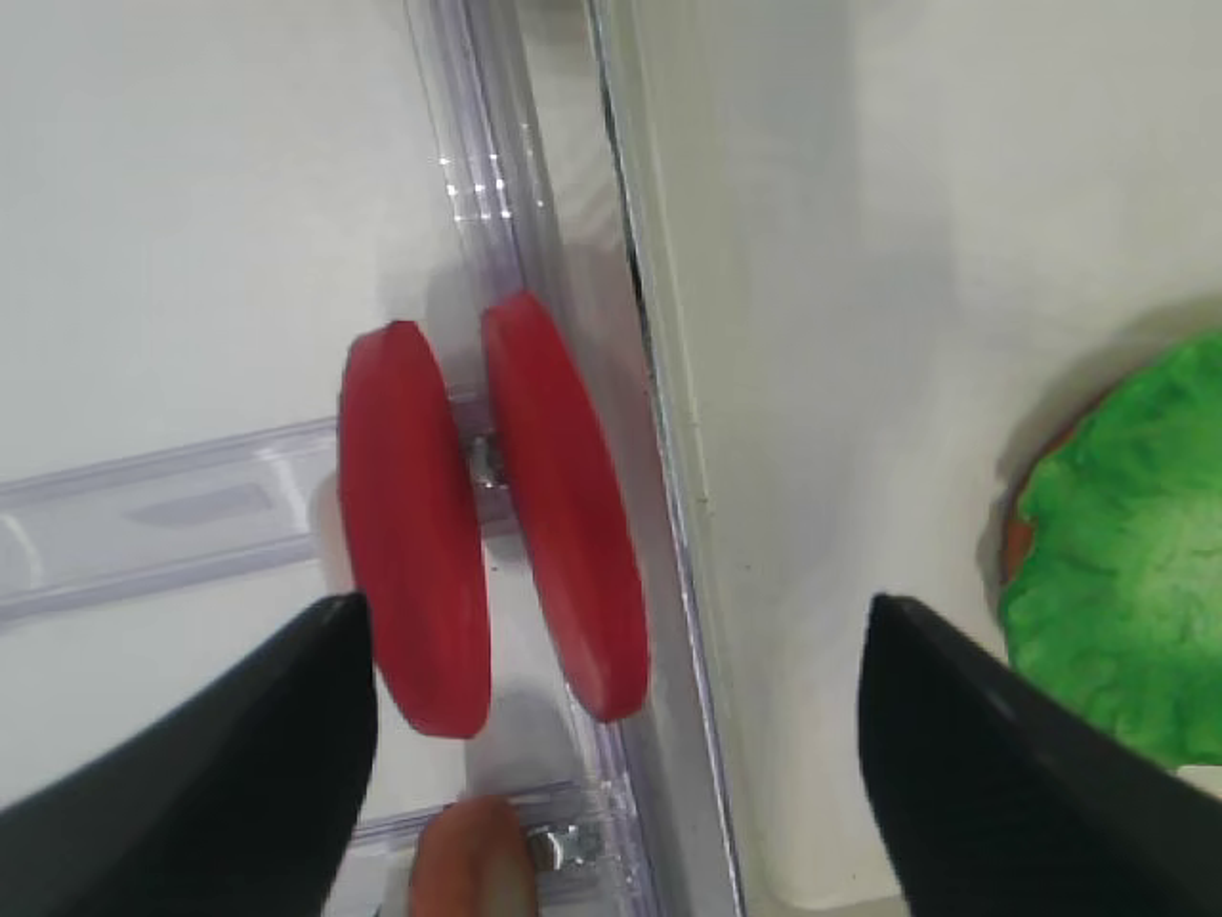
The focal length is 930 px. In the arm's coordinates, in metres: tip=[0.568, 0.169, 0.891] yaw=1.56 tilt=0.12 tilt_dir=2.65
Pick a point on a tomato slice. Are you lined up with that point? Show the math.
Tomato slice: at (405, 486)
Spot straight below the gripper: (608, 549)
Error right in the picture ~ -0.032 m
Error up in the picture ~ 0.008 m
Picture right, in the arm's axes = (cos(yaw), sin(yaw)) = (cos(1.56), sin(1.56)) = (0.011, 1.000)
Picture up, in the arm's axes = (-sin(yaw), cos(yaw)) = (-1.000, 0.011)
Move = error right * picture right + error up * picture up = -0.032 * (0.011, 1.000) + 0.008 * (-1.000, 0.011) = (-0.008, -0.032) m
New position = tip + move = (0.568, 0.169) + (-0.008, -0.032) = (0.560, 0.137) m
Length of the move = sqrt((-0.008)**2 + (-0.032)**2) = 0.033 m
Lined up (within 0.02 m)? 0.033 >= 0.02, so no
